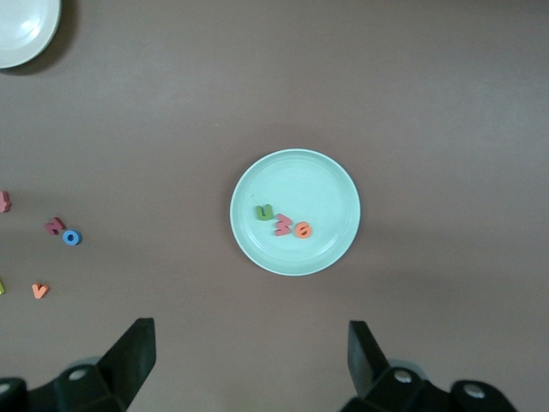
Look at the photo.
Query: Is the green plate at x=296, y=172 found on the right side of the jaws from the camera's view?
Result: yes
Query: How far forward is the green plate at x=296, y=172, measured from the fingertips along where the gripper points? A rough figure will do.
Result: 0.36 meters
